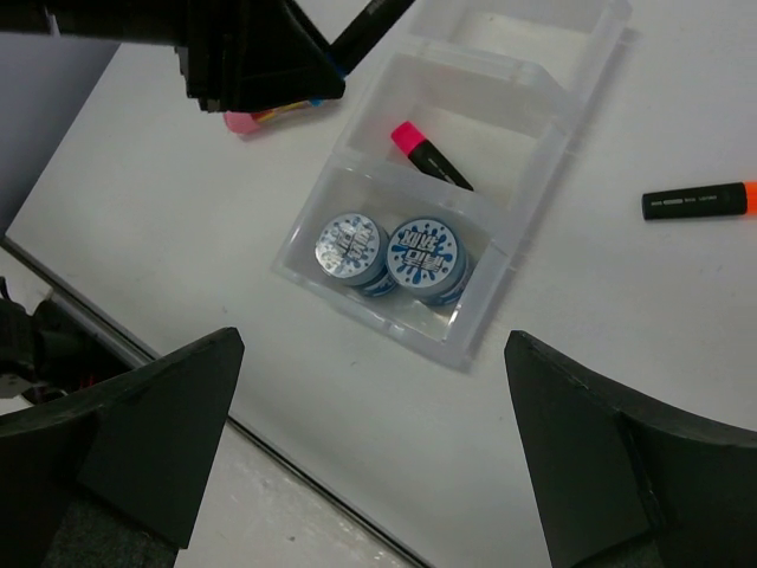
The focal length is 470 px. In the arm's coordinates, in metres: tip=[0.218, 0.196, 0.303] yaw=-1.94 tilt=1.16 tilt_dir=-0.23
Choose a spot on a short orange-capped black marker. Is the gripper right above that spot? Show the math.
Short orange-capped black marker: at (722, 200)
Spot straight below the gripper: (485, 385)
Offset right in the image ≈ 0.201 m
Offset up in the image ≈ 0.143 m
Image right, in the arm's axes = (cos(yaw), sin(yaw)) = (cos(-1.94), sin(-1.94)) = (-0.361, -0.933)
Image up, in the arm's axes = (-sin(yaw), cos(yaw)) = (0.933, -0.361)
Move = offset right × image right + offset up × image up = 0.201 × (-0.361, -0.933) + 0.143 × (0.933, -0.361) = (0.061, -0.239) m
Target = tip + move = (0.218, 0.196) + (0.061, -0.239) = (0.279, -0.043) m
Length of the move = √(0.061² + (-0.239)²) = 0.247 m
Lined up (within 0.02 m)? 0.247 ≥ 0.02, so no
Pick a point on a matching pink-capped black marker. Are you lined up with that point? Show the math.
Matching pink-capped black marker: at (411, 141)
Spot straight below the gripper: (485, 385)
Offset right in the image ≈ -0.058 m
Offset up in the image ≈ 0.238 m
Image right, in the arm's axes = (cos(yaw), sin(yaw)) = (cos(-1.94), sin(-1.94)) = (-0.361, -0.933)
Image up, in the arm's axes = (-sin(yaw), cos(yaw)) = (0.933, -0.361)
Move = offset right × image right + offset up × image up = -0.058 × (-0.361, -0.933) + 0.238 × (0.933, -0.361) = (0.243, -0.032) m
Target = tip + move = (0.218, 0.196) + (0.243, -0.032) = (0.461, 0.164) m
Length of the move = √(0.243² + (-0.032)²) = 0.245 m
Lined up (within 0.02 m)? 0.245 ≥ 0.02, so no
